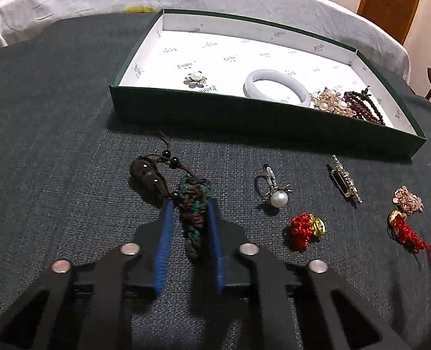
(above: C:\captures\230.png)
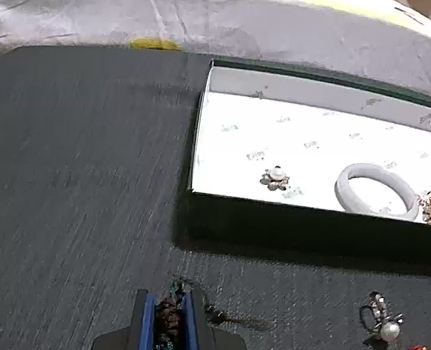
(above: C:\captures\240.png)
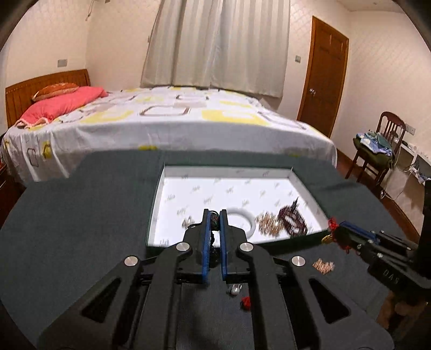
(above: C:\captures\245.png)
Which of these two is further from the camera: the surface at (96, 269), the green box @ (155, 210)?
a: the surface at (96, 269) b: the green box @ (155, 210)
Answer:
b
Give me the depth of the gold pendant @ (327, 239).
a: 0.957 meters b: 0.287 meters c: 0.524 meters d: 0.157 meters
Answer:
d
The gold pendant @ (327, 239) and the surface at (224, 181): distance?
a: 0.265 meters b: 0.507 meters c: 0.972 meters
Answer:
a
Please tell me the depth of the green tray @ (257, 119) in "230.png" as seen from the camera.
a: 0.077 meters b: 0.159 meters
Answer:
b
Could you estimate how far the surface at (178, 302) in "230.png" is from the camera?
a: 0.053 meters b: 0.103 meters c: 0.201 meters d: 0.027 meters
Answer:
b
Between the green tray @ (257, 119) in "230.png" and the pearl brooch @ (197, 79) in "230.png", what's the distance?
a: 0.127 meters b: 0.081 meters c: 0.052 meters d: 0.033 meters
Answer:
b
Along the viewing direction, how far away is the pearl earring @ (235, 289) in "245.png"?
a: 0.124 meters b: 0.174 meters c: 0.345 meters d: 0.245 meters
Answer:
b
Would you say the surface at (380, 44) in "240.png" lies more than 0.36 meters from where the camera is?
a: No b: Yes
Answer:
b
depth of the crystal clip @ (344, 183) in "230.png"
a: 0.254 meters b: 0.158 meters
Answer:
b
